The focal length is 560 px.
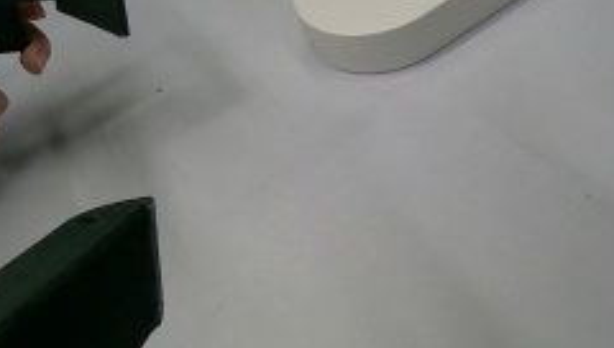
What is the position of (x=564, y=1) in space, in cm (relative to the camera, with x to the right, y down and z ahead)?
(14.4, -9.7, 29.8)

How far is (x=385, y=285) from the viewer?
0.238 metres

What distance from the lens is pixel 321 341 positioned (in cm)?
23.3

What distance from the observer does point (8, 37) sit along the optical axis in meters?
0.300

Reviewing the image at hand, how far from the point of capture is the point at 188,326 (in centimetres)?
26.0

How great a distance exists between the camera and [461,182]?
0.254m

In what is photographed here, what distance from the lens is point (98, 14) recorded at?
280 millimetres

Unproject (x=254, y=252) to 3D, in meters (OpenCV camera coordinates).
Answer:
(-0.024, 0.037, 0.271)

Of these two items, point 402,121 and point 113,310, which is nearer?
point 113,310

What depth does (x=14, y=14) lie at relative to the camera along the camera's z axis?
0.292 m

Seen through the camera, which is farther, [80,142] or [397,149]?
[80,142]

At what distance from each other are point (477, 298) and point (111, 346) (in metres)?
0.171

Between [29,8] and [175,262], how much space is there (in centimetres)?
14.9

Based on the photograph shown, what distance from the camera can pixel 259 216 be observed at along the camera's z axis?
0.926 ft

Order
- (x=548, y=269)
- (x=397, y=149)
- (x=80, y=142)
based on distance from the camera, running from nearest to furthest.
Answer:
(x=548, y=269), (x=397, y=149), (x=80, y=142)

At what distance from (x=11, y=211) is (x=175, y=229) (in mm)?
115

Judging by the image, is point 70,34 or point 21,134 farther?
point 70,34

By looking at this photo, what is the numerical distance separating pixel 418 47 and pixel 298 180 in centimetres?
9.7

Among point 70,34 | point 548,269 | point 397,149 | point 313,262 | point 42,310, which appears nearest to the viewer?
point 42,310

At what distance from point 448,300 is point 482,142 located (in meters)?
0.083

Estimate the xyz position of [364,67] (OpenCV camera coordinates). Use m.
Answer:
(0.033, -0.059, 0.309)

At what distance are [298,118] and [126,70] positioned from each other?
0.478 feet

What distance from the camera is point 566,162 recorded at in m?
0.241
